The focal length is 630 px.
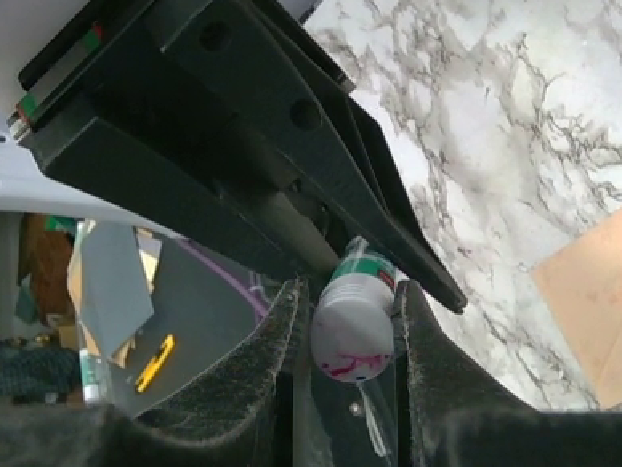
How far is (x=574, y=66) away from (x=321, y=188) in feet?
1.194

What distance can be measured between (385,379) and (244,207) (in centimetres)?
40.7

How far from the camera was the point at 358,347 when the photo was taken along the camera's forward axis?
13.9 centimetres

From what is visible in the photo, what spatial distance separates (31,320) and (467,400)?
9.021ft

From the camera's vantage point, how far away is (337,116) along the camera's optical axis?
204mm

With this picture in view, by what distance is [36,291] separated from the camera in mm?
2572

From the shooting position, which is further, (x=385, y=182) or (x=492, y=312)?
(x=492, y=312)

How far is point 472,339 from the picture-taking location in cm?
49.5

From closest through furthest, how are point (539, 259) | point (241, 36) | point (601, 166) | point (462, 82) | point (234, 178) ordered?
point (241, 36), point (234, 178), point (601, 166), point (539, 259), point (462, 82)

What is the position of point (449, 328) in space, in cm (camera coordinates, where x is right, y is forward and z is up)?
(11.5, 51.4, -7.8)

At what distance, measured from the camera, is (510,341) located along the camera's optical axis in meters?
0.468

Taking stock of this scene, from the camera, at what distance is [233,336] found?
2.402 ft

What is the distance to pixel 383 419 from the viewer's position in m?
0.548

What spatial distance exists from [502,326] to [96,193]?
1.235 feet

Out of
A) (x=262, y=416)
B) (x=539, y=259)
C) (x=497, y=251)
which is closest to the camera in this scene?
(x=262, y=416)

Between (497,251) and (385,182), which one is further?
(497,251)

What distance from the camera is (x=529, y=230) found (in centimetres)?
46.9

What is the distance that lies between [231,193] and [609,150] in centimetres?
34.6

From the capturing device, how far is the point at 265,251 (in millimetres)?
184

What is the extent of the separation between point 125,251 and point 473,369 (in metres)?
0.905

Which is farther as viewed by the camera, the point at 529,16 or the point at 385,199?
the point at 529,16

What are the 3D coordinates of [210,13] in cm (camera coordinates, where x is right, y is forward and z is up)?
(-2.3, 14.6, 5.0)

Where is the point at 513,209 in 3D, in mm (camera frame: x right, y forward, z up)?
(161, 483, 19)
